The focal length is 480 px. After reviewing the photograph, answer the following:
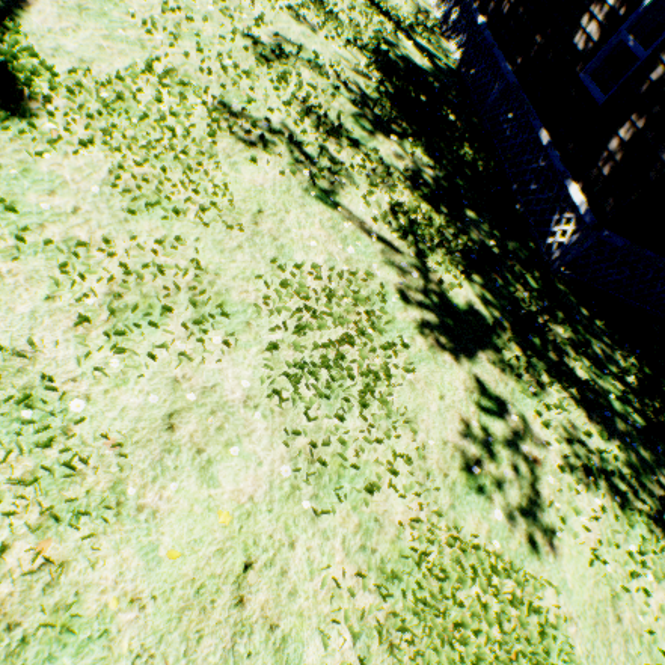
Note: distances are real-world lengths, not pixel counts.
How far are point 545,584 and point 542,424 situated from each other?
2.03 metres

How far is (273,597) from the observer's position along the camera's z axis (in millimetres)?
3297

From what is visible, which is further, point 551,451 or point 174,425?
point 551,451

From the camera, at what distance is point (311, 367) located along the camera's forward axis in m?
4.78

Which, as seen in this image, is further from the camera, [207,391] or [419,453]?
[419,453]

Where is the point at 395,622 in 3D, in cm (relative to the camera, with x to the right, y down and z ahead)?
(49, 226, 361)

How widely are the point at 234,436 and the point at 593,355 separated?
6287 mm

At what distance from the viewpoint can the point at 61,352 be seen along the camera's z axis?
3.61 meters

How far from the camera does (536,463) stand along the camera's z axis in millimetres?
5584

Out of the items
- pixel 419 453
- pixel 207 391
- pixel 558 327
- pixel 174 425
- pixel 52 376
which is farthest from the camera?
pixel 558 327

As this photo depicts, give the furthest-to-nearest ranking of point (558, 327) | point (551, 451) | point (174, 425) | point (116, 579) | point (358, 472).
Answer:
point (558, 327) > point (551, 451) > point (358, 472) > point (174, 425) > point (116, 579)

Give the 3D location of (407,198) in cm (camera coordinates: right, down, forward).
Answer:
(116, -207, 786)

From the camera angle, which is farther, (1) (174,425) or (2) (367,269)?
(2) (367,269)

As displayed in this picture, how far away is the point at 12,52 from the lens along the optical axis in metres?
5.26

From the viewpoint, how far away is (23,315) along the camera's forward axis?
3639mm

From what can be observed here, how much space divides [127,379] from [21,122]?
3.03 m

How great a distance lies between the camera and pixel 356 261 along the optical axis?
6201 mm

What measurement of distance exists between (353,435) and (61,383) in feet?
8.31

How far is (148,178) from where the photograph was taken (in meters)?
5.16

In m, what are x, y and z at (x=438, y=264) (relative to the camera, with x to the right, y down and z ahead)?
(1.49, -0.94, 7.10)

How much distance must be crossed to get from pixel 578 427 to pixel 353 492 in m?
3.80

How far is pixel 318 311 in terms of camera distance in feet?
17.4

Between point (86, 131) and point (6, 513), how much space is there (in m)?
4.08
